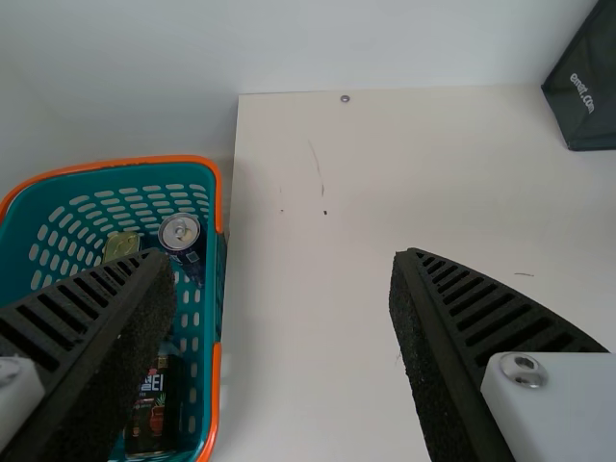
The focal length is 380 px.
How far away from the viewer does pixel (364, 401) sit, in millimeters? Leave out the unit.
398
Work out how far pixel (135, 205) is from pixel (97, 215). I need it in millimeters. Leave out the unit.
58
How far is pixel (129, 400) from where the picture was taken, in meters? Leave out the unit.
0.089
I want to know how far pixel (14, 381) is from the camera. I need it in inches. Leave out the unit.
2.4
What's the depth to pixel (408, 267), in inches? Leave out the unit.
4.3
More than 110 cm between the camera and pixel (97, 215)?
no
